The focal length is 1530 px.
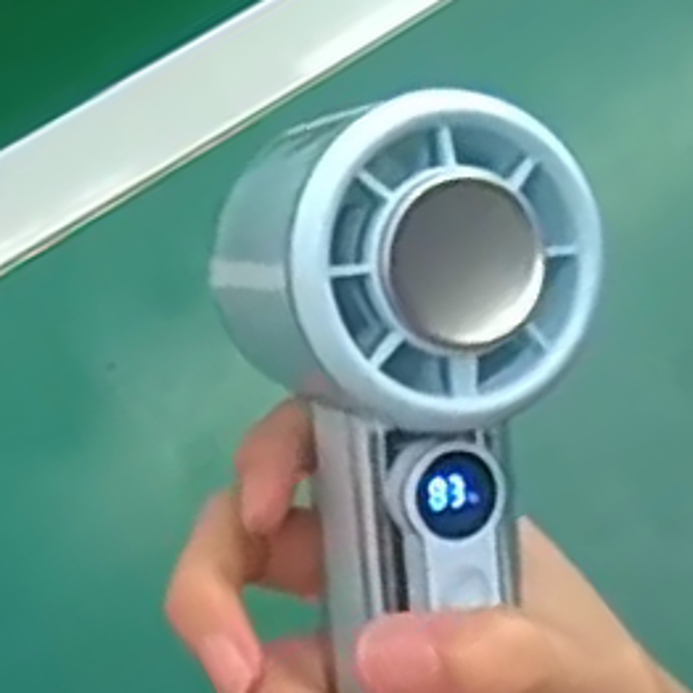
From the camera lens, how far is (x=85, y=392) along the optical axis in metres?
0.489

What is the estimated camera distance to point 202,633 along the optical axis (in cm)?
27.8

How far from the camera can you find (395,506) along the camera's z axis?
27.6 centimetres

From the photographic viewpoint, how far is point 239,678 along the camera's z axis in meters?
0.272

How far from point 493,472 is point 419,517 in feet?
0.051

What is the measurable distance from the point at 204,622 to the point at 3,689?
8.51 inches

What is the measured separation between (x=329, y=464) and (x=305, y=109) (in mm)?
256

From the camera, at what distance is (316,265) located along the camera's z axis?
254 mm

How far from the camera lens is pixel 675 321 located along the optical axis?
510 mm

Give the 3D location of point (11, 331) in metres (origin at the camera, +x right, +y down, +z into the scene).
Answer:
(-0.107, -0.004, 0.483)

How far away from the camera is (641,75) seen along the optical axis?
0.555 meters

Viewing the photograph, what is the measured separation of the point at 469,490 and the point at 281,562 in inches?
1.94

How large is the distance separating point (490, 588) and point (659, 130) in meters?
0.310

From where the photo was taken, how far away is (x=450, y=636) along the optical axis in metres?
0.264

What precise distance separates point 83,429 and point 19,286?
50 mm

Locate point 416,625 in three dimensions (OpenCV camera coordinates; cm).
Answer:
(1.1, 4.6, 26.4)

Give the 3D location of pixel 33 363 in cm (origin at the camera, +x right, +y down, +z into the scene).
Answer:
(-10.1, 0.6, 48.5)

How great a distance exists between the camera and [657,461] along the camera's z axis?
0.497 meters
